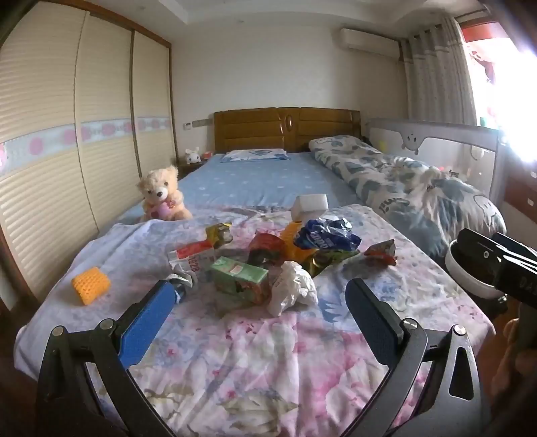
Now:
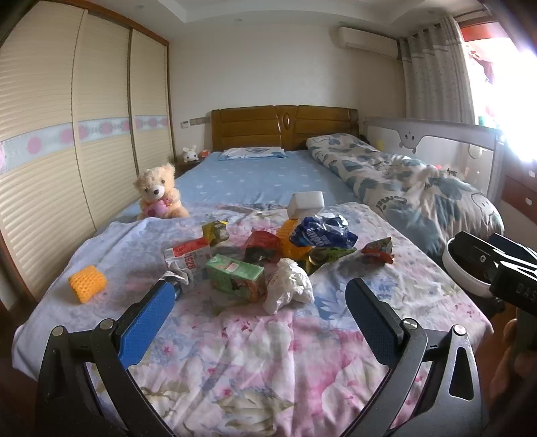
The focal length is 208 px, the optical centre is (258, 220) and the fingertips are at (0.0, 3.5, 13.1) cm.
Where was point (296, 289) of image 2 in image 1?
[300, 291]
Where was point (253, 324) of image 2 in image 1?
[257, 326]
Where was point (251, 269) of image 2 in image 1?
[255, 271]
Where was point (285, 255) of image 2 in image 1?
[289, 258]
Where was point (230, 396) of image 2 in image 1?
[235, 398]
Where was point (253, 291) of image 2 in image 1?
[257, 293]
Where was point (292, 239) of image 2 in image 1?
[296, 241]
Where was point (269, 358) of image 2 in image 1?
[273, 360]
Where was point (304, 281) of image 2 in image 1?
[308, 283]
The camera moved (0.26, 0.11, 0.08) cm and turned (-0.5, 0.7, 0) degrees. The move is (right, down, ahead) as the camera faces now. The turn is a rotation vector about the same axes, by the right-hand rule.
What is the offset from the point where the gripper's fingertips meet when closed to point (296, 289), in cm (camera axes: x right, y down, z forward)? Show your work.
In image 1: (300, 291)
Lens distortion: small
Without the rotation = (300, 291) rotated by (0.5, -0.7, 0) degrees = (297, 289)
Parallax in x = 297 - 296 = 1 px, too small to triangulate
Depth ≈ 24.8 cm
Right of the camera ≈ 4.7 cm
Down from the camera ≈ 8.6 cm
Offset = (right, down, depth) - fingertips = (4.7, 8.6, 24.8) - (0.0, 3.5, 13.1) = (4.7, 5.1, 11.7) cm
Would closing now pinch that exact spot? no
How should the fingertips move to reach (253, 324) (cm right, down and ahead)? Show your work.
In image 1: (257, 326)
Lens distortion: small
Without the rotation = (257, 326) rotated by (0.5, -0.7, 0) degrees = (254, 324)
Parallax in x = 254 - 253 = 1 px, too small to triangulate
Depth ≈ 24.9 cm
Right of the camera ≈ -0.7 cm
Down from the camera ≈ 13.5 cm
Offset = (right, down, depth) - fingertips = (-0.7, 13.5, 24.9) - (0.0, 3.5, 13.1) = (-0.7, 10.0, 11.8) cm
Would closing now pinch that exact spot? no
